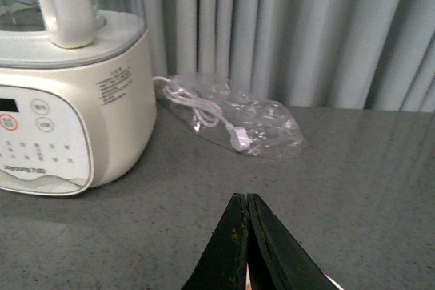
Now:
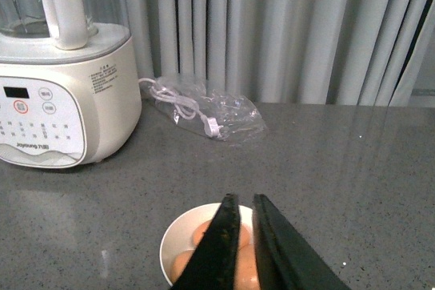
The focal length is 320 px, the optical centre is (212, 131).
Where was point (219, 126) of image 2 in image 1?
[250, 140]
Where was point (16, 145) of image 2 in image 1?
[3, 167]
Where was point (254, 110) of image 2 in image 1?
[290, 119]
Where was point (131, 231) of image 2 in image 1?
[152, 286]
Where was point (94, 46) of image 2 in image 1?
[103, 44]
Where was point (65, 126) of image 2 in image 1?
[66, 146]
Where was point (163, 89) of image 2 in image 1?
[179, 89]
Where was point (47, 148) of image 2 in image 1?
[43, 172]
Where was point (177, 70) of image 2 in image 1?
[196, 66]
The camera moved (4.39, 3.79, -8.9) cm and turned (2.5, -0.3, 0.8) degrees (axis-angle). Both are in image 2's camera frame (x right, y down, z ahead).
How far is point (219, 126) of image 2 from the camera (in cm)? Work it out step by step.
Match in image 1: (250, 140)
Lens distortion: small
With the camera's turn undone = (250, 140) rotated by (-2.5, 0.3, -0.8) degrees = (252, 153)
Shift in x = 252 − 219 = 33 px
Pixels from centre = 252 − 212 = 40 px
Depth = (focal length × move right − pixels from centre × move ahead) / shift = (320 × 4.39 − 40 × (-8.9)) / 33 = (1404.8 − (-356)) / 33 = 1760.8 / 33 = 53.4 cm
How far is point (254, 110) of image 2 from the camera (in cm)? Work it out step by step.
Match in image 1: (290, 119)
Lens distortion: small
With the camera's turn undone = (290, 119) rotated by (-2.5, 0.3, -0.8) degrees = (292, 132)
Shift in x = 292 − 254 = 38 px
Pixels from centre = 292 − 212 = 80 px
Depth = (focal length × move right − pixels from centre × move ahead) / shift = (320 × 4.39 − 80 × (-8.9)) / 38 = (1404.8 − (-712)) / 38 = 2116.8 / 38 = 55.7 cm
